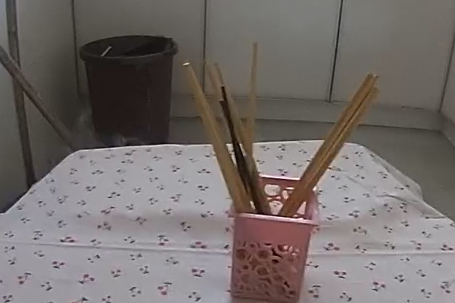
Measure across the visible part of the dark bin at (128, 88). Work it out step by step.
True span ≈ 21.9 cm
Opposite edges: (88, 90), (171, 90)
Span in the image = 171 − 88 = 83 px
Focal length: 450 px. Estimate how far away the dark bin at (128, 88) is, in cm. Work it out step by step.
Depth = focal length × true span / span in the image = 450 × 21.9 / 83 = 118.7 cm
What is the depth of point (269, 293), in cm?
43.0
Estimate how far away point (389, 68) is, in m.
1.350
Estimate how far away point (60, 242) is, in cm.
49.5
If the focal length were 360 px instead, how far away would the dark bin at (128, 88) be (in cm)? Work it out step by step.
Depth = focal length × true span / span in the image = 360 × 21.9 / 83 = 95.0 cm
